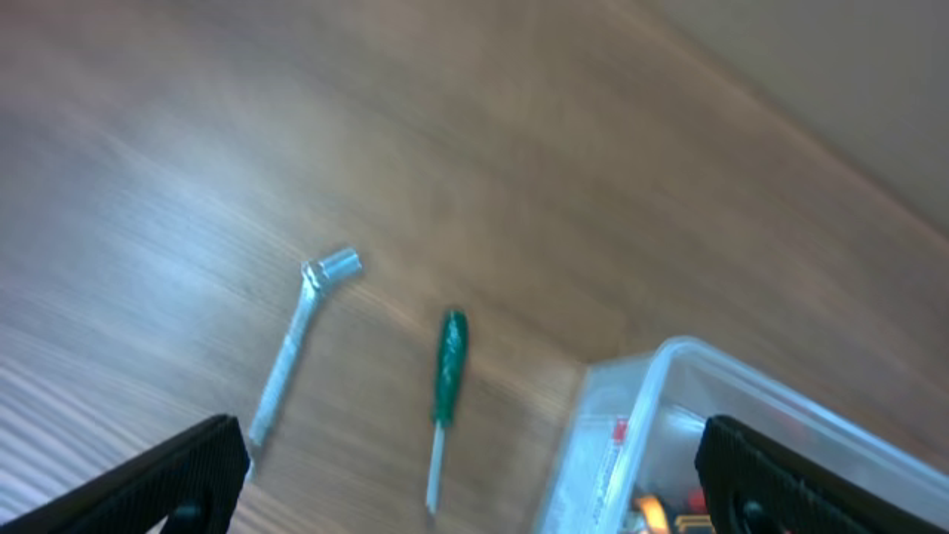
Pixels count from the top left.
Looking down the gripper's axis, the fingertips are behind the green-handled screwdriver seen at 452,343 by 19.7 centimeters.
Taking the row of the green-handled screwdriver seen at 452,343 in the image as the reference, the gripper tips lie below it.
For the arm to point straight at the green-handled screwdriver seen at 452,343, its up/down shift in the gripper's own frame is 11.4 centimeters down.
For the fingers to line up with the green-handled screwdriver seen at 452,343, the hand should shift 1.4 centimeters left.
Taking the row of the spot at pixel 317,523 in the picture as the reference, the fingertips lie above it.
